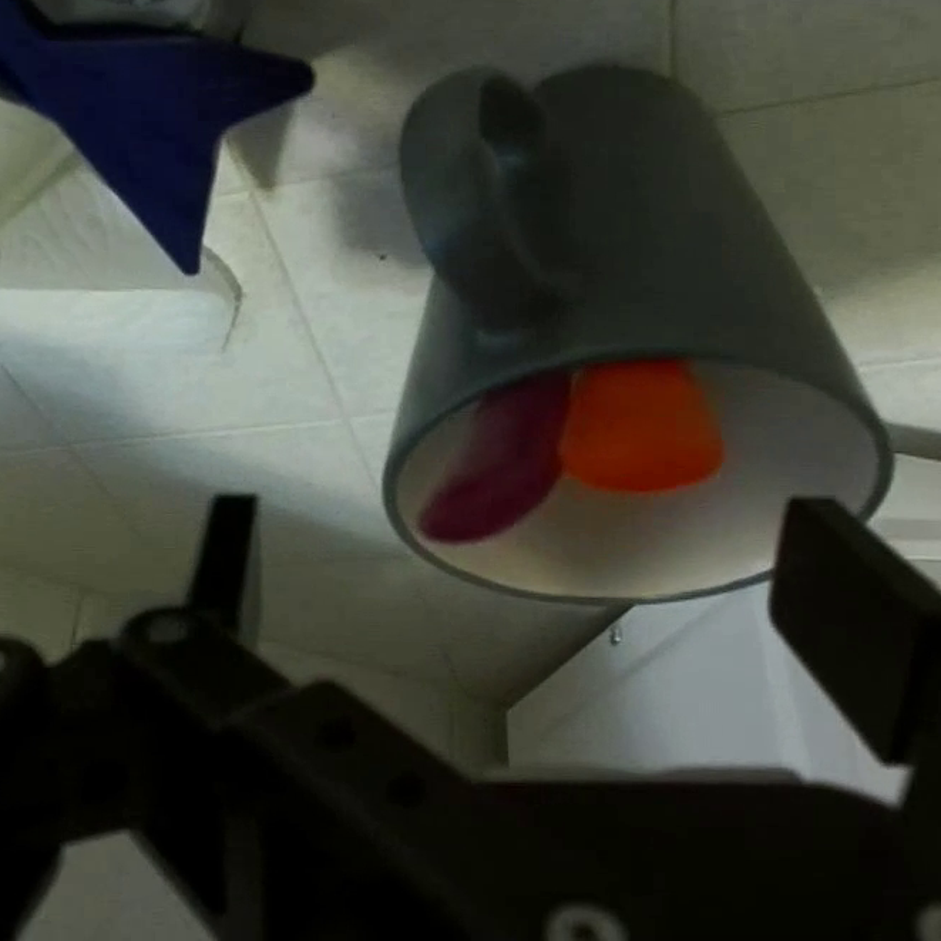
For the grey mug, the width is 7.6 centimeters.
The range from the camera to the handle is 16.9 centimeters.
End to end, the grey mug spans about 11.9 centimeters.
The depth at the grey mug is 18.9 centimeters.
